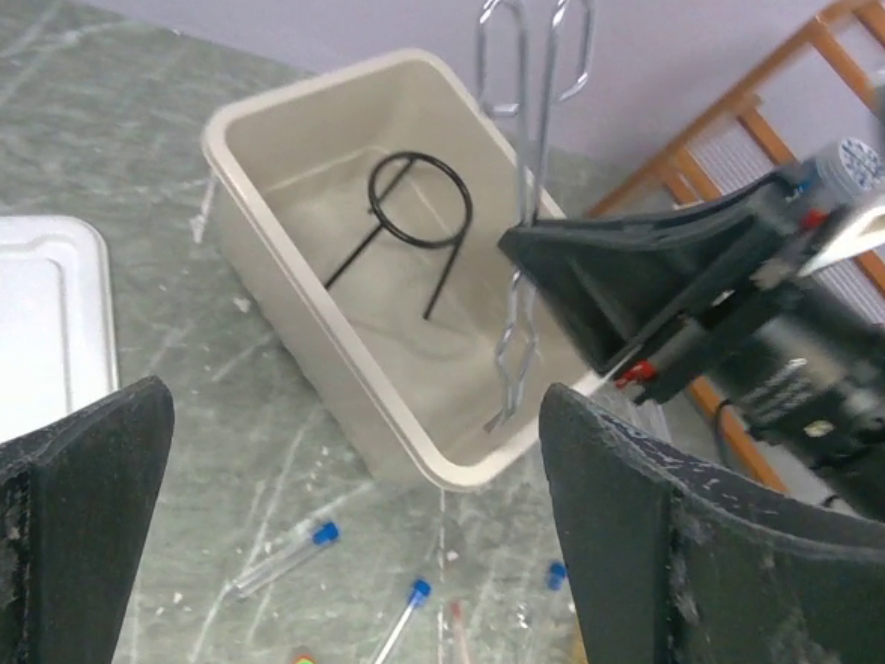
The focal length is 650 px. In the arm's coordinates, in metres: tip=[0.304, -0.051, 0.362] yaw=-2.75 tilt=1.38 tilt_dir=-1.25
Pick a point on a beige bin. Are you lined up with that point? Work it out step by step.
Beige bin: pixel (402, 362)
Going straight down, the gripper lands at: (195, 559)
Offset right in the picture ≈ 0.149 m
Offset up in the picture ≈ 0.167 m
Picture right, in the arm's axes = (cos(yaw), sin(yaw)) = (cos(-2.75), sin(-2.75)) = (-0.924, -0.382)
Picture up, in the arm's axes = (-sin(yaw), cos(yaw)) = (0.382, -0.924)
Move = offset right × picture right + offset up × picture up = 0.149 × (-0.924, -0.382) + 0.167 × (0.382, -0.924) = (-0.074, -0.211) m
New position = tip + move = (0.304, -0.051) + (-0.074, -0.211) = (0.230, -0.262) m
Length of the move = √((-0.074)² + (-0.211)²) = 0.224 m
Lined up (within 0.02 m)? 0.224 ≥ 0.02, so no
